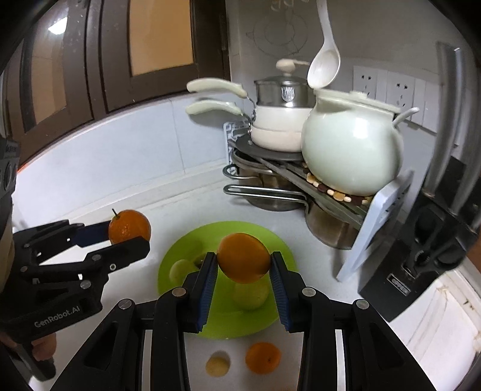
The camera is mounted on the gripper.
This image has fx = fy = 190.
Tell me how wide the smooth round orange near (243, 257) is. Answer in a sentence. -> The real width of the smooth round orange near (243, 257) is roughly 3.1 cm.
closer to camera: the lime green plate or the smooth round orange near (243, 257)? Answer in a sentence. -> In this photo, of the lime green plate and the smooth round orange near (243, 257), the one closer to the camera is the smooth round orange.
